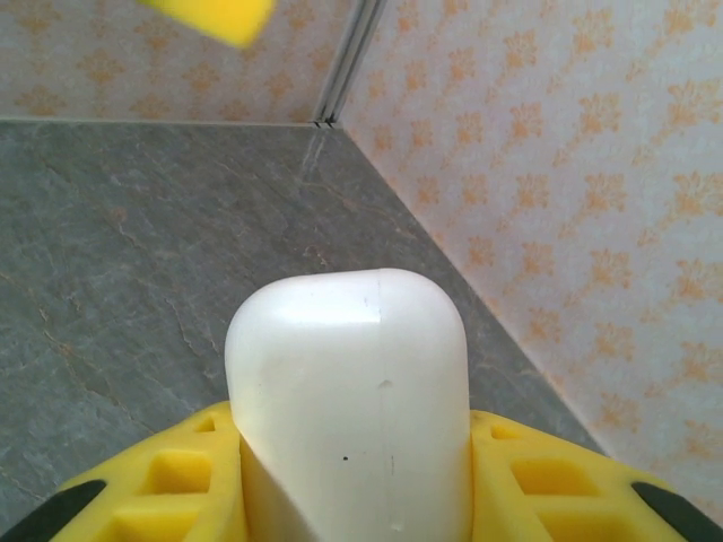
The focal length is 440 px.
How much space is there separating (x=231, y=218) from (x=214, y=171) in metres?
0.095

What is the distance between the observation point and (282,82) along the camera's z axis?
797 mm

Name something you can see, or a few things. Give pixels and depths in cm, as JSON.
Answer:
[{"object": "metal corner post", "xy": [345, 57], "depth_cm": 80.7}, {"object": "white charging case", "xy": [348, 384], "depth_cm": 7.4}]

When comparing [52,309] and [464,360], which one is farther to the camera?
[52,309]

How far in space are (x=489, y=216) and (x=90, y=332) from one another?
530mm

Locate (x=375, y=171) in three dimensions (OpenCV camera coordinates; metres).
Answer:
(0.017, -0.172, 0.790)

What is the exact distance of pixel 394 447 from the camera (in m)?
0.074

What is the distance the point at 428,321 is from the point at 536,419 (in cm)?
54.8

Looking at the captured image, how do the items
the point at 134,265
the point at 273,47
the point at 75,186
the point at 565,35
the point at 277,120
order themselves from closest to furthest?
the point at 134,265, the point at 75,186, the point at 565,35, the point at 273,47, the point at 277,120

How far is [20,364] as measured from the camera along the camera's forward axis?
1.187 ft

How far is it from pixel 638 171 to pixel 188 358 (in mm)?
531

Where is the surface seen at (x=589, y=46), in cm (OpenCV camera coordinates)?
(26.7, -26.4, 52.3)

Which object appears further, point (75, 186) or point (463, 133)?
point (463, 133)

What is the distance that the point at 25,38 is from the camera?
0.547 meters

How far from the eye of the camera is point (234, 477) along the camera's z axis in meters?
0.065

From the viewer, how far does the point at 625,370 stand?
552mm

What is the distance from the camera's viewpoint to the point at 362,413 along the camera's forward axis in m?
0.074

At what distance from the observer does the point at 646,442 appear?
1.790 ft
